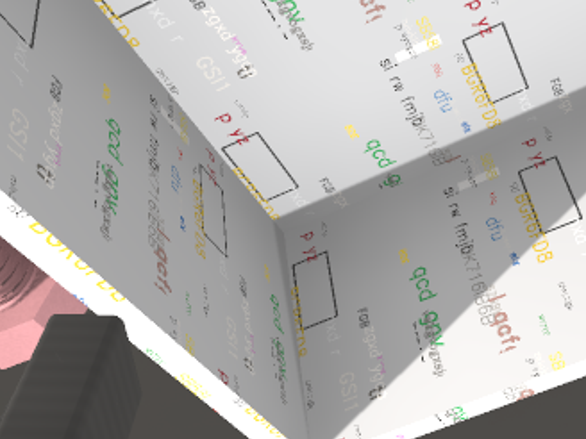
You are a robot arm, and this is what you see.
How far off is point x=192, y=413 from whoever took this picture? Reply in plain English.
Looks like 12.3 inches.
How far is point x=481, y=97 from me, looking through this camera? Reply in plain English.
About 8.6 inches from the camera.
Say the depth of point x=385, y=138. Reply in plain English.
I'd say 8.9 inches.
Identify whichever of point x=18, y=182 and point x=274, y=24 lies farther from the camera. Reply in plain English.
Point x=274, y=24.
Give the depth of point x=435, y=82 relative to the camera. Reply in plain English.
Close to 8.4 inches.
